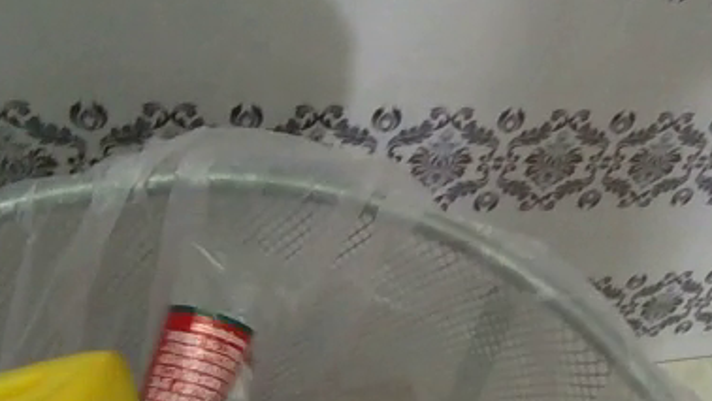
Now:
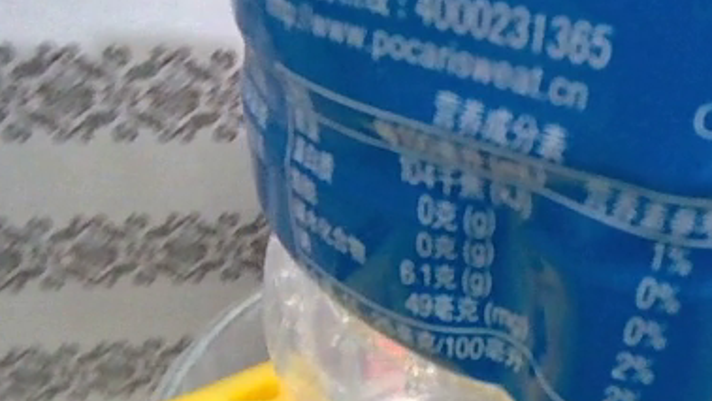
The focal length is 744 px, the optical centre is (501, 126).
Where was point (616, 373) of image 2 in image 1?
moved
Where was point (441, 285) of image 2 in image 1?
out of view
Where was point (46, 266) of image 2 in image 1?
out of view
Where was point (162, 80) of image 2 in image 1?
out of view
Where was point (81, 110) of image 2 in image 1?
out of view
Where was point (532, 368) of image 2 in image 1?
out of view
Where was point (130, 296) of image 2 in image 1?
out of view
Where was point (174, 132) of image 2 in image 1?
out of view
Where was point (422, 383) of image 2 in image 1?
out of view
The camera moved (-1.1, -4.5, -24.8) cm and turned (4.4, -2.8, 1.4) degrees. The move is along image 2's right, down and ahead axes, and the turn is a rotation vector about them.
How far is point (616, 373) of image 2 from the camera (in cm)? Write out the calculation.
Match in image 1: it moved, so can't triangulate
Estimated depth ≈ 5.8 cm
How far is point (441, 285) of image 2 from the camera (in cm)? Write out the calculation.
Match in image 1: out of view, so can't triangulate
Estimated depth ≈ 6.1 cm
